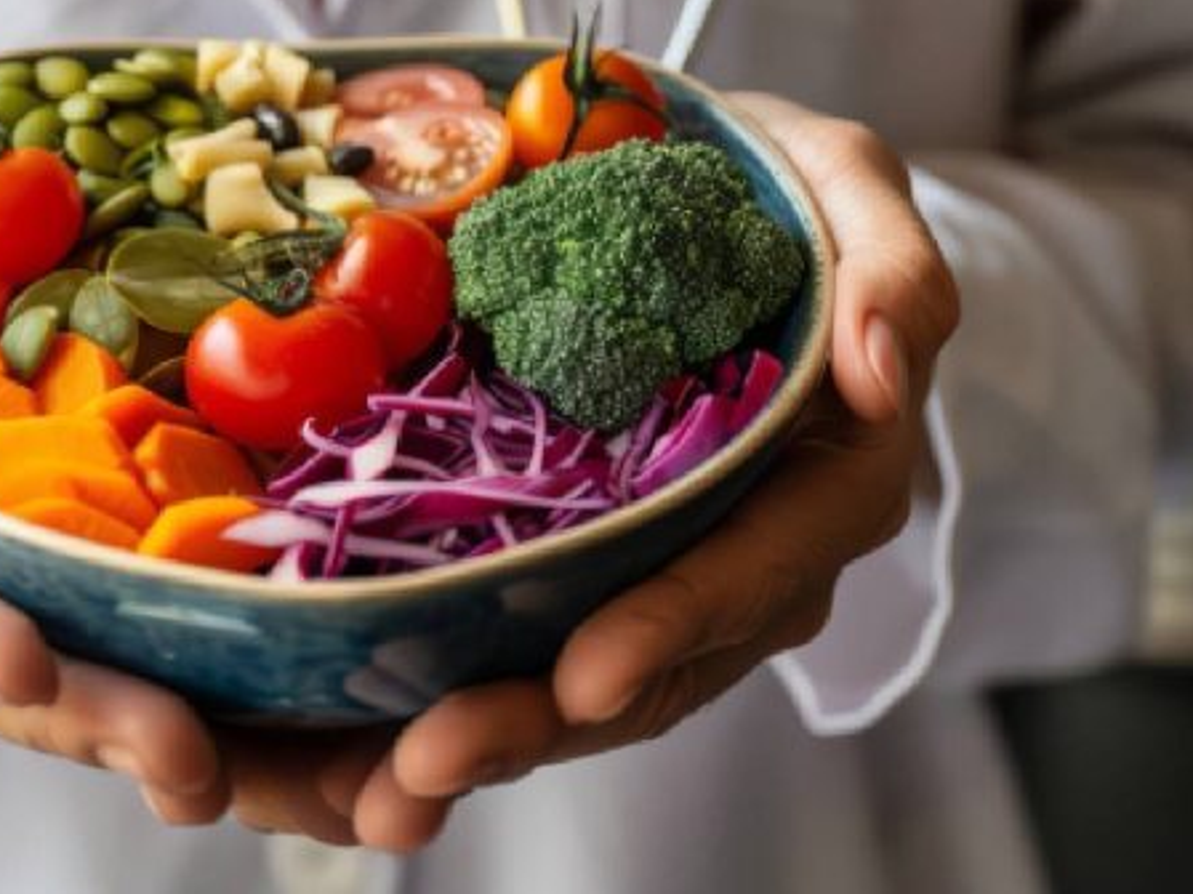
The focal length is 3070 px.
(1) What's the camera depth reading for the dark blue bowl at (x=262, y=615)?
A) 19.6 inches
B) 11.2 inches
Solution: A)
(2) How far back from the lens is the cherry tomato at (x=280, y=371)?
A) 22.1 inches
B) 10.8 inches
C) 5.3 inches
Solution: A)
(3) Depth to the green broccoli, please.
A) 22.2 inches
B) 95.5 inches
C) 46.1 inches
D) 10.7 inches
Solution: A)
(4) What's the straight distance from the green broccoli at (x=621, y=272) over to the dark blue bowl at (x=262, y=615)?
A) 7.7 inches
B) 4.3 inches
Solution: B)
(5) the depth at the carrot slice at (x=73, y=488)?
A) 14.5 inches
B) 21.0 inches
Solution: B)
